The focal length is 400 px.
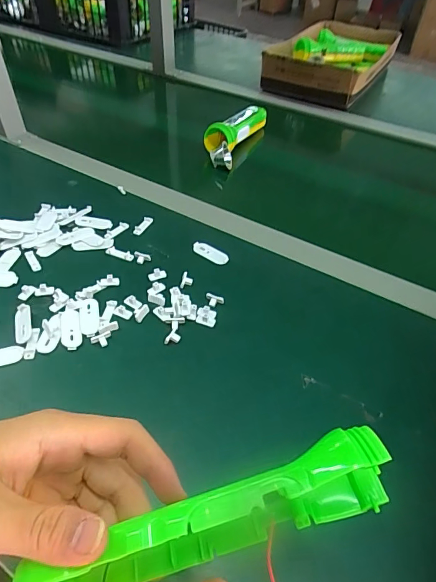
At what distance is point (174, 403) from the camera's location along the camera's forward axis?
383 mm

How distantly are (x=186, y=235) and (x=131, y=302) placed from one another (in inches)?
5.35

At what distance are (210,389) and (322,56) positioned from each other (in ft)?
2.94

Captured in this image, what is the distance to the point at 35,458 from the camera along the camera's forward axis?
181mm

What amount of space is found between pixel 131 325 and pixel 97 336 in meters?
0.04

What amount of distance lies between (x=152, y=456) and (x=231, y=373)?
20.4 centimetres

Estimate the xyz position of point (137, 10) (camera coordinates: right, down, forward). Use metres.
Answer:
(-0.248, -0.863, 1.220)

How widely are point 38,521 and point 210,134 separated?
0.66 meters

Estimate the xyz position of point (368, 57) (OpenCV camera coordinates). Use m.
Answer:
(0.381, -0.591, 1.004)

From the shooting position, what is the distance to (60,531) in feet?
0.52

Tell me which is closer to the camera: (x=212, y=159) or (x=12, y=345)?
(x=12, y=345)

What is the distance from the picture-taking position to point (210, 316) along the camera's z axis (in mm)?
422

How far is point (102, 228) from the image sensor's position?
532mm

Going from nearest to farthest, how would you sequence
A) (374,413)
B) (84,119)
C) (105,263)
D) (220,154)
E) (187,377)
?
1. (374,413)
2. (187,377)
3. (105,263)
4. (220,154)
5. (84,119)

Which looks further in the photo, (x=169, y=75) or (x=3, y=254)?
(x=169, y=75)

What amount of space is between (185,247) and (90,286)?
0.431 ft

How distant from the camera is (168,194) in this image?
0.59 meters

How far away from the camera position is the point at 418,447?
0.34 metres

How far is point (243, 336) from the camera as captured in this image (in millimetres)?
415

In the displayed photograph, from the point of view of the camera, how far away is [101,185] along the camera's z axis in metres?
0.61

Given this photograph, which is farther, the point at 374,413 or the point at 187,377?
the point at 187,377

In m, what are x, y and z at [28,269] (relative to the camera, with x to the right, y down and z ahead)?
(-0.224, -0.025, 0.468)

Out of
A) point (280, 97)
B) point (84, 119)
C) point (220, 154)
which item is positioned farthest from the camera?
point (84, 119)
